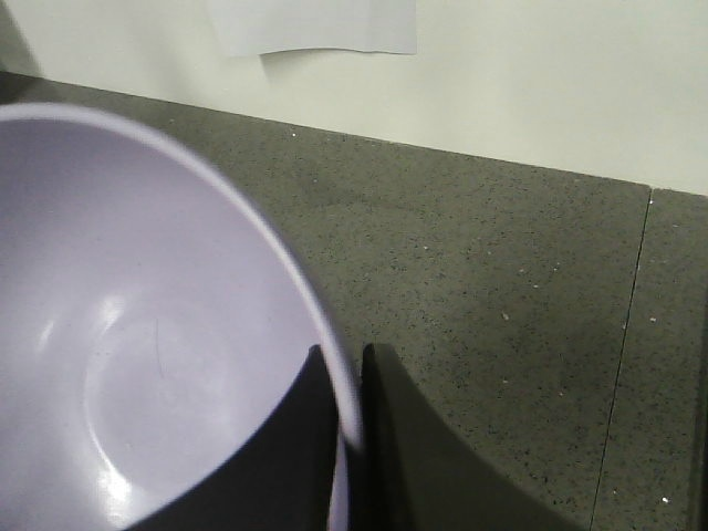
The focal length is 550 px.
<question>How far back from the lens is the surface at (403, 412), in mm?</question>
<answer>88</answer>
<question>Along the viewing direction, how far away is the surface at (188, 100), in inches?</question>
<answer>28.6</answer>
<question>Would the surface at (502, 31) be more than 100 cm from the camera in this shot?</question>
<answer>Nope</answer>
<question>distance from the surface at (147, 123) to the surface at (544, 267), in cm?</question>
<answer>52.9</answer>
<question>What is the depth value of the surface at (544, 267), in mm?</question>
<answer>482</answer>
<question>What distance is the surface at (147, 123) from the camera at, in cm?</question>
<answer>72.3</answer>
